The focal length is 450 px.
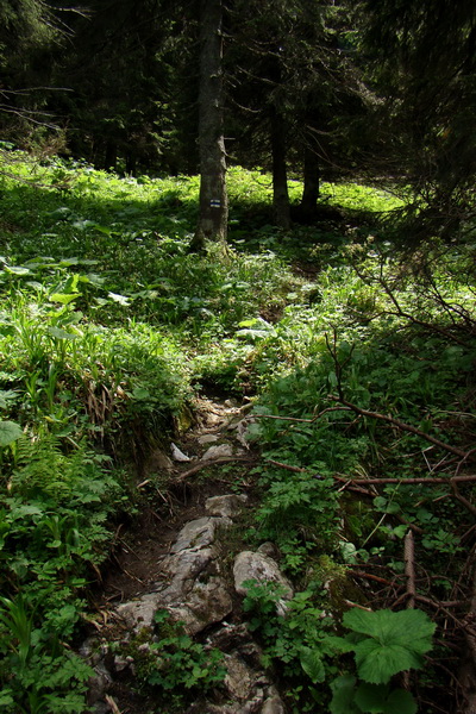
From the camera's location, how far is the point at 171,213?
36.6 ft

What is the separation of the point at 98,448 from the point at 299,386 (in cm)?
183

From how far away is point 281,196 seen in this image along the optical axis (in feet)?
36.7

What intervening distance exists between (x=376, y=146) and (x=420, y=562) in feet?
18.7

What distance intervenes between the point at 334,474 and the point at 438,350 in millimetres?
2301

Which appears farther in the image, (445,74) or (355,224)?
(355,224)

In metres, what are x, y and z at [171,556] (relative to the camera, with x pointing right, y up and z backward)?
(-0.41, -1.24, -2.81)

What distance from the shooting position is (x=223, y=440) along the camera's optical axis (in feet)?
13.4

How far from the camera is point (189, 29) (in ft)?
31.8

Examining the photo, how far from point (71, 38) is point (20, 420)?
915 centimetres

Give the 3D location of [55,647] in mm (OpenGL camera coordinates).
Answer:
(-827, -1318, -2049)

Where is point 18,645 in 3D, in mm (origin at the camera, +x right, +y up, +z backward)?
(-989, -1299, -2037)

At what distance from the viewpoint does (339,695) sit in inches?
71.0

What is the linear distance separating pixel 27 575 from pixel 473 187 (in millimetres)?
5098

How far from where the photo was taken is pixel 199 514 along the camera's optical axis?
323 cm

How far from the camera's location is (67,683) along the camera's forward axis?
6.47 ft

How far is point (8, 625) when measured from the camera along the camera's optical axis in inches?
78.5

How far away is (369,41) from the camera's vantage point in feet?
18.0

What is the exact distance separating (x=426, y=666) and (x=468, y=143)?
417 centimetres

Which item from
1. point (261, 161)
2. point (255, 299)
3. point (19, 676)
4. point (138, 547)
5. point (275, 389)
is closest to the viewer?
point (19, 676)

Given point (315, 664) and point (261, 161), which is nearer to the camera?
point (315, 664)

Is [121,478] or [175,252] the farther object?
[175,252]

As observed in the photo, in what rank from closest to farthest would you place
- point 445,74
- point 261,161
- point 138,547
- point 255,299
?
point 138,547 < point 445,74 < point 255,299 < point 261,161
